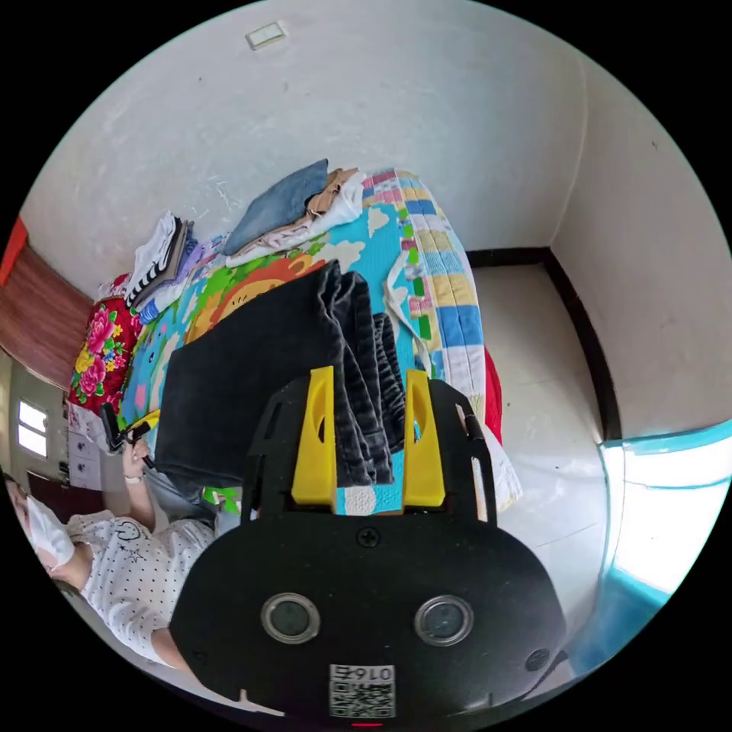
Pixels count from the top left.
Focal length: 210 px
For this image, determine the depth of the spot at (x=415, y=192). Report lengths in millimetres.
517
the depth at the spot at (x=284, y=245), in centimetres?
54.7
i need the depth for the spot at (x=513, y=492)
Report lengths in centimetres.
28.6
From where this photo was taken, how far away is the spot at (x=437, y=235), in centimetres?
43.2
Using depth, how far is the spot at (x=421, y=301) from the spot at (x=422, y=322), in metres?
0.044
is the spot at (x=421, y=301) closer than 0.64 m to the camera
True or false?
True.
